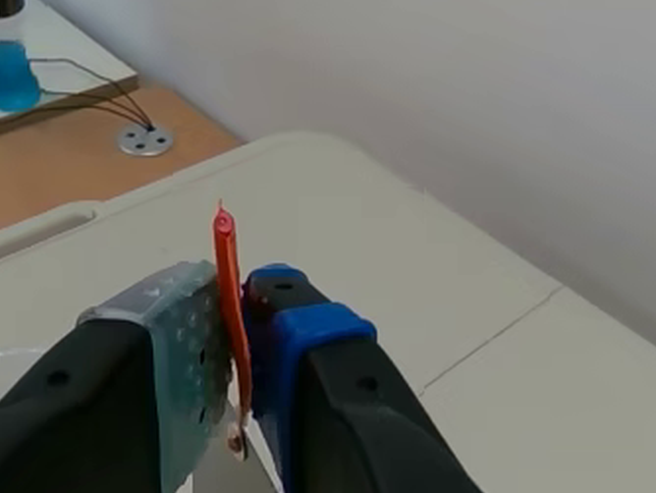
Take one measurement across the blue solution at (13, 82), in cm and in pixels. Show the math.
Physical span: about 9.0 cm
Endpoints: (12, 41), (15, 110)
Span in the image = sqrt((15 - 12)^2 + (110 - 41)^2) = 69 px
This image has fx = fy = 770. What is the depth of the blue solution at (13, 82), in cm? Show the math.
Depth = focal length * physical span / span in the image = 770 * 9.0 / 69 = 100.4 cm
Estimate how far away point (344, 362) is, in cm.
9.7
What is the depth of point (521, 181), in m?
0.72
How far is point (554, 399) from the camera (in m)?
0.47
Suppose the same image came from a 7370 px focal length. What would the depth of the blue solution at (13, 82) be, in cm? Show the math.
Depth = focal length * physical span / span in the image = 7370 * 9.0 / 69 = 961.3 cm
